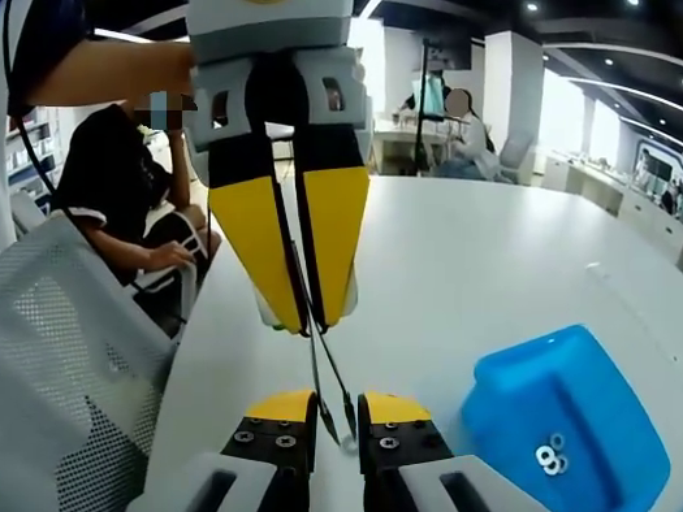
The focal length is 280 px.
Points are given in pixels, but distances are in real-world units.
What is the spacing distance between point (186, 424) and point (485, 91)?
4.728 metres

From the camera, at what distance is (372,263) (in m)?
0.326

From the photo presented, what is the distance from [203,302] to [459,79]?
442.6 centimetres

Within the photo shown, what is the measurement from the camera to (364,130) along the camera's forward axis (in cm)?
9.5

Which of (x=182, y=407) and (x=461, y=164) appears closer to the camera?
(x=182, y=407)

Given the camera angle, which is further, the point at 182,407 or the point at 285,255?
the point at 182,407

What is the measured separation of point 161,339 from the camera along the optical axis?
7.74 inches

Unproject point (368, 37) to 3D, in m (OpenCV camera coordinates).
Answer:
(0.404, -3.240, 3.096)

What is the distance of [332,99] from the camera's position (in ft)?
0.319

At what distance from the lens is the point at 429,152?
2123 millimetres

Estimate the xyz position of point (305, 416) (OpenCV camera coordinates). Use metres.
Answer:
(-0.013, 0.056, 0.084)

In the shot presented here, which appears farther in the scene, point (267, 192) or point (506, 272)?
point (506, 272)

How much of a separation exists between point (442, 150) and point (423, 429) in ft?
7.864

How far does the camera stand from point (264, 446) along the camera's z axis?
6.6 cm

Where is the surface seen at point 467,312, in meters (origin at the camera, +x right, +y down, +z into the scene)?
(0.126, 0.055, 0.250)

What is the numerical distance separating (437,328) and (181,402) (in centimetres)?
22.4

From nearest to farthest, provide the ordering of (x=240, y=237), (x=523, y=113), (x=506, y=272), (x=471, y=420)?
(x=240, y=237)
(x=471, y=420)
(x=506, y=272)
(x=523, y=113)

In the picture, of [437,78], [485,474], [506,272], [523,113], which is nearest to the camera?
[485,474]

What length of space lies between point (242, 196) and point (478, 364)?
0.148 m

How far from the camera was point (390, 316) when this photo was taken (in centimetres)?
24.8

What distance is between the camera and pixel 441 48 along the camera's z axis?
1.335 m

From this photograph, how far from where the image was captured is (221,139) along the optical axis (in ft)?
0.279

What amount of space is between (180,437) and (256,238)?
0.543ft
